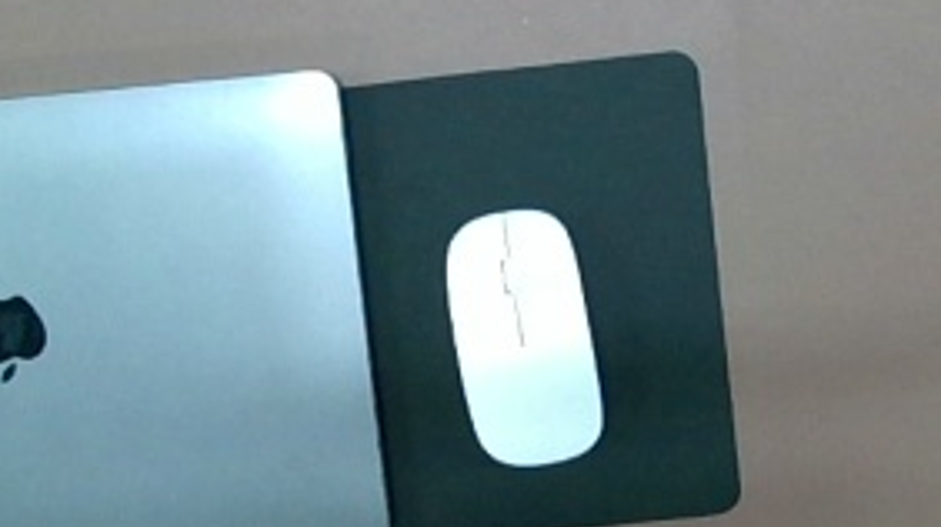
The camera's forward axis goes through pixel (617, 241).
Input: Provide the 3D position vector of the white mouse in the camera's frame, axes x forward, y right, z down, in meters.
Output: 0.561, -0.044, 0.022
